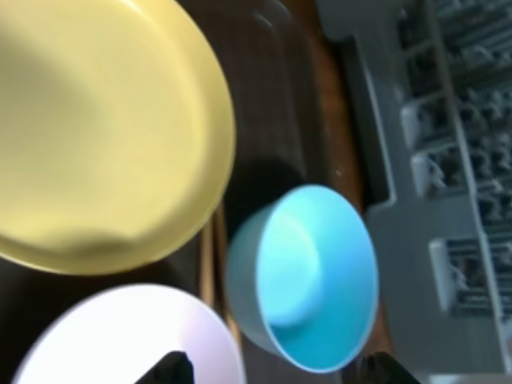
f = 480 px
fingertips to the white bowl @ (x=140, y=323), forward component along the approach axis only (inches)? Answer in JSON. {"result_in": 6}
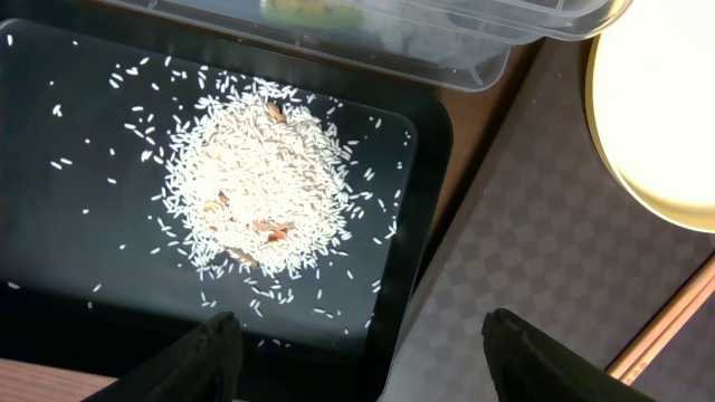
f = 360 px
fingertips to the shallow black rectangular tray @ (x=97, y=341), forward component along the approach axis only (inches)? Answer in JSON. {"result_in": 3}
